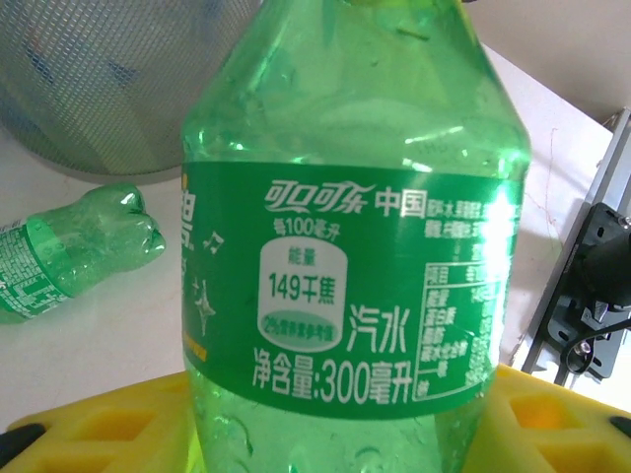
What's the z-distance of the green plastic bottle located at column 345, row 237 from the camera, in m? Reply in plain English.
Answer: It's about 0.051 metres away.
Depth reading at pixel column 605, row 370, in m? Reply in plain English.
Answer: Looks like 0.343 metres.
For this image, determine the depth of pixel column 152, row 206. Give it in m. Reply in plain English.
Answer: Approximately 0.326 metres.
